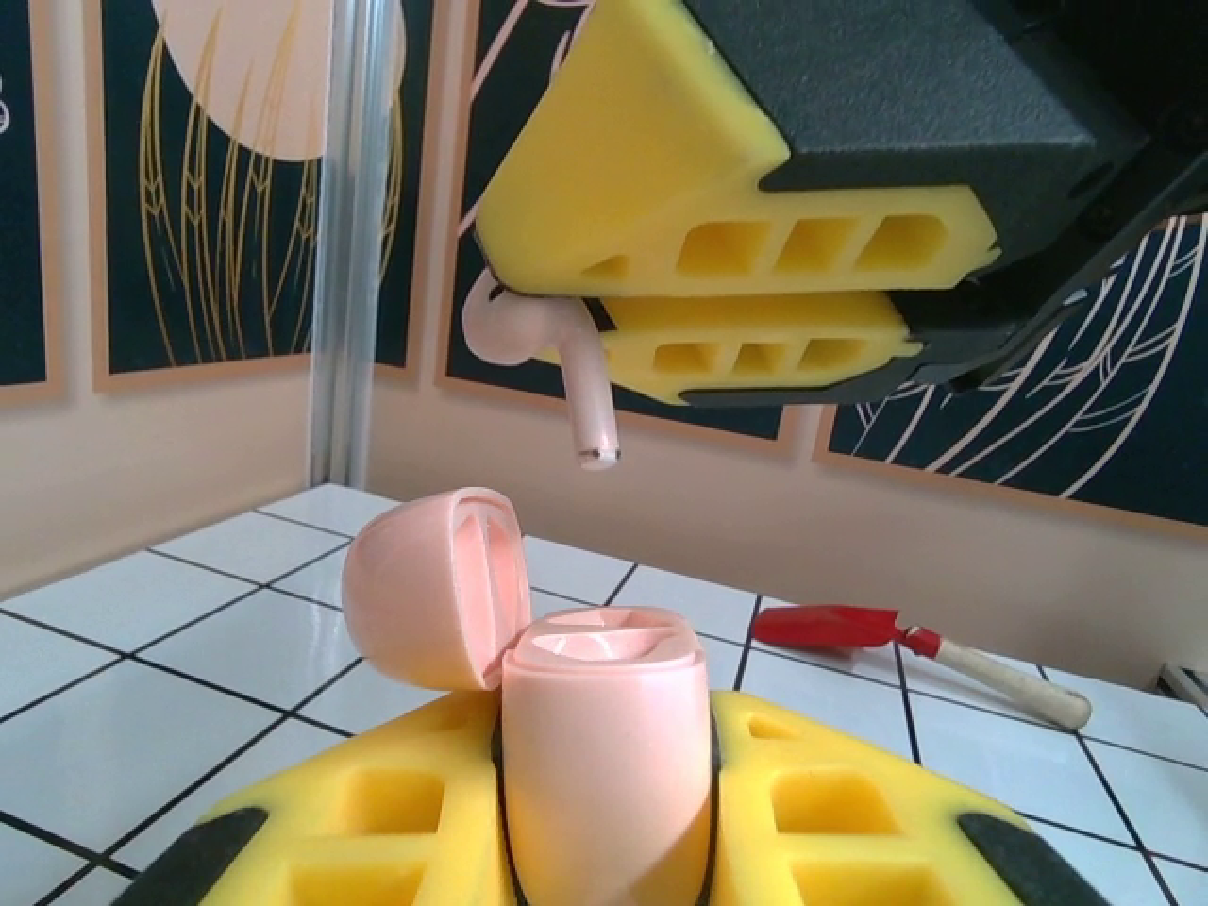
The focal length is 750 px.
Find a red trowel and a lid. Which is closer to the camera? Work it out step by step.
Red trowel: at (827, 623), depth ≈ 50.0 cm
Lid: at (438, 604), depth ≈ 7.4 cm
Comparison: 7.4 < 50.0
Answer: lid
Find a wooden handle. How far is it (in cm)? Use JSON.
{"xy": [1042, 697], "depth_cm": 45.1}
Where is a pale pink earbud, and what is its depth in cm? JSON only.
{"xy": [510, 329], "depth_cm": 10.0}
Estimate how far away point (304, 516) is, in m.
0.598
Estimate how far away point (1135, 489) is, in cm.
54.8
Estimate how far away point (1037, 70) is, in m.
0.087
